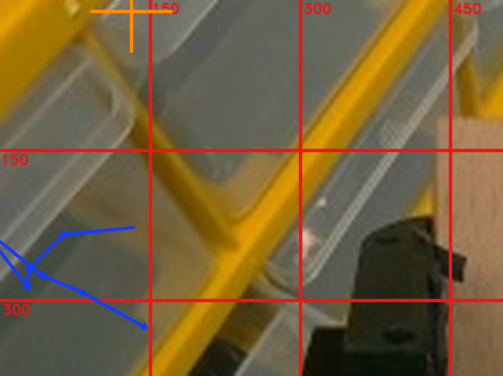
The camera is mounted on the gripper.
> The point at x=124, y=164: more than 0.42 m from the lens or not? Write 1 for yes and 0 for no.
0
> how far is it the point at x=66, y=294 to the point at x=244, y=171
0.057 m.
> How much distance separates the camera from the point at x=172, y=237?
0.201 m.
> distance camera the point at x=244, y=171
0.215 m.
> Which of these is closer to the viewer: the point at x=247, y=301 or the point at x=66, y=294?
The point at x=66, y=294.
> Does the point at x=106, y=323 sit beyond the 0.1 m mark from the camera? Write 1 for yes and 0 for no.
1
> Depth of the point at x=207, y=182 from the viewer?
0.205 m.
